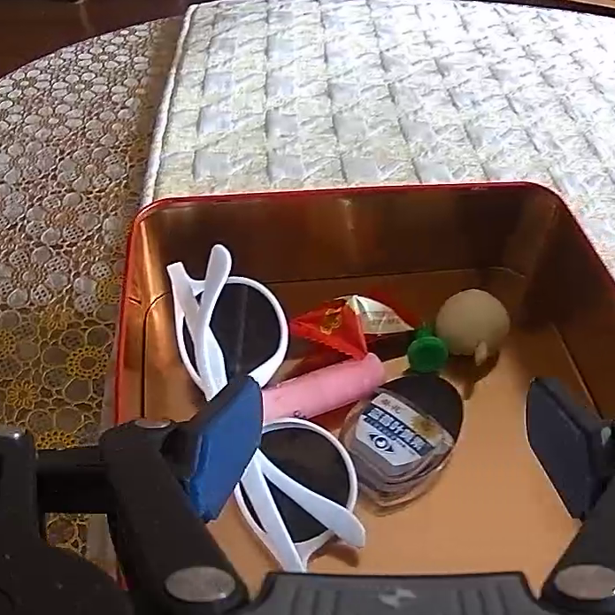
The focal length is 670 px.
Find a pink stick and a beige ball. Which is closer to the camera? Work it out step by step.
Pink stick: pixel (324, 385), depth ≈ 24.2 cm
Beige ball: pixel (474, 320), depth ≈ 27.0 cm
Compare the depths: 24.2 < 27.0
Closer to the camera: pink stick
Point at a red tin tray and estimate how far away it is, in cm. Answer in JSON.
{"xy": [346, 195], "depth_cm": 26.8}
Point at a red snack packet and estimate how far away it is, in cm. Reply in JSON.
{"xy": [333, 327], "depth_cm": 25.8}
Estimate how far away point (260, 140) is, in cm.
39.6
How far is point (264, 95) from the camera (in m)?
0.434
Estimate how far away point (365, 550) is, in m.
0.216
